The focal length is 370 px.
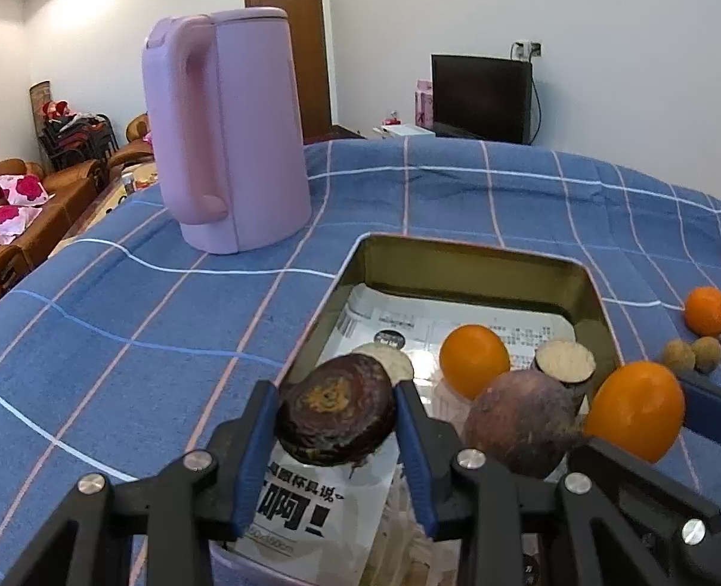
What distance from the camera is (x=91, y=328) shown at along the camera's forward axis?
0.707ft

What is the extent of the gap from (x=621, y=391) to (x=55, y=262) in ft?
1.339

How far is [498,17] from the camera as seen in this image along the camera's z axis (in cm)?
138.1

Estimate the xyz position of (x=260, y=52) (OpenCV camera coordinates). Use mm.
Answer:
(-76, -193, 237)

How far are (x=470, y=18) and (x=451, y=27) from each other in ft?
0.695

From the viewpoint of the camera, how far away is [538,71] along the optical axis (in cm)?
131.9

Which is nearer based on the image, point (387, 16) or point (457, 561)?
point (457, 561)

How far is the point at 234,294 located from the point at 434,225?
192 mm

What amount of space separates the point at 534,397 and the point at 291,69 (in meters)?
0.318

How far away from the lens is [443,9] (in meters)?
1.729

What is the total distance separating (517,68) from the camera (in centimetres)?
126.7

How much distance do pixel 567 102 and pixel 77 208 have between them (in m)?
3.060

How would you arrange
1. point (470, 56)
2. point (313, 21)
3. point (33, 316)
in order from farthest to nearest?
point (313, 21) → point (470, 56) → point (33, 316)

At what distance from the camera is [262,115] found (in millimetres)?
267

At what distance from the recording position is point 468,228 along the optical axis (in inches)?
13.13

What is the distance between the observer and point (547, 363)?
15.8 centimetres

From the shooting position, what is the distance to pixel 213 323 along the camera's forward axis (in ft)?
0.761

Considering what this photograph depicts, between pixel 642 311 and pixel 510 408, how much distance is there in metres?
0.204

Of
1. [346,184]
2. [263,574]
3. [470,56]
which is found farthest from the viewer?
[470,56]

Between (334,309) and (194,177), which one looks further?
(194,177)

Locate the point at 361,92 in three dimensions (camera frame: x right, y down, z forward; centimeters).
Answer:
(4.1, -198.9, 323.8)

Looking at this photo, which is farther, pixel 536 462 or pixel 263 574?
pixel 536 462

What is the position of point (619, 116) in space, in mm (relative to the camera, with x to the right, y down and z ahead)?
(1016, -679, 1024)
